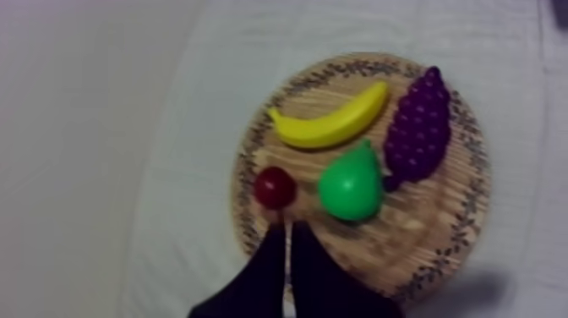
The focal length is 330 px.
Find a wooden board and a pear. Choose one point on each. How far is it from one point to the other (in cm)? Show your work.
Wooden board: pixel (427, 232), depth ≈ 32.7 cm
Pear: pixel (350, 185), depth ≈ 32.1 cm
Gap in the image plane ≈ 10.5 cm
Depth gap = 32.7 − 32.1 = 0.6 cm
Total distance = √(gap in the image plane² + depth gap²) = √(10.5² + 0.6²) = 10.5 cm
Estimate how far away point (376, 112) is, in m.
0.369
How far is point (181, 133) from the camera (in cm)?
55.7
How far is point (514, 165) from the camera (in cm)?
29.6
